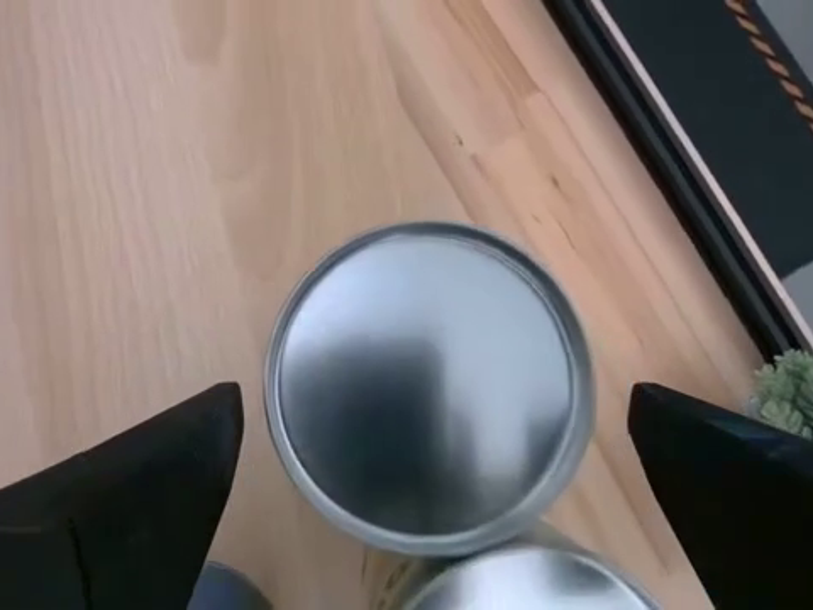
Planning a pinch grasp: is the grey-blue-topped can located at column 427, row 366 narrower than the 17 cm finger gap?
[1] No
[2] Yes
2
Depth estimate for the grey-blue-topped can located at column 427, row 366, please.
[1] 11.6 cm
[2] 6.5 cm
1
